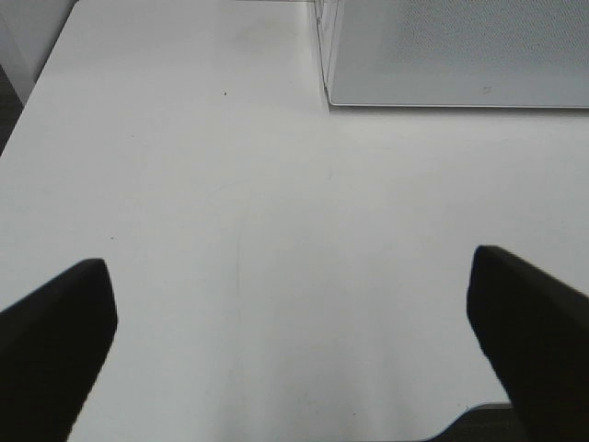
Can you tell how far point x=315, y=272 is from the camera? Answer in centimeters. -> Looks like 41 cm.
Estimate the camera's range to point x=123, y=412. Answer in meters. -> Maybe 0.33 m.
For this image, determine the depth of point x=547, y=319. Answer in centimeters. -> Approximately 9 cm.
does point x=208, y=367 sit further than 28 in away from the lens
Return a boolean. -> false
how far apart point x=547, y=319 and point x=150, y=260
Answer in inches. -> Around 14 in, point to point.
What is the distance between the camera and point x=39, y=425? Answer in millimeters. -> About 88 mm from the camera.
